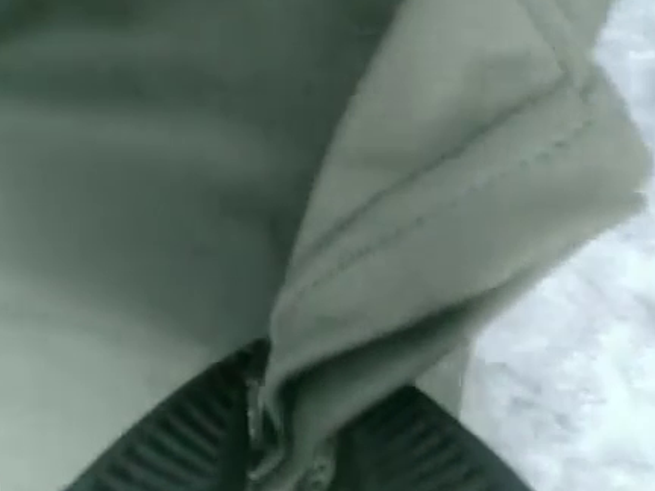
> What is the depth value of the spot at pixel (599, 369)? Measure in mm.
Roughly 147 millimeters.
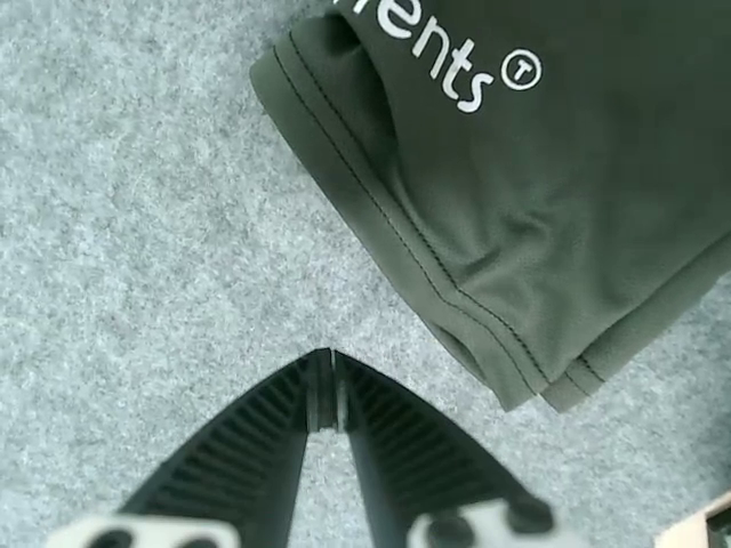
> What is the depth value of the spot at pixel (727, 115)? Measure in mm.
Roughly 153 millimeters.
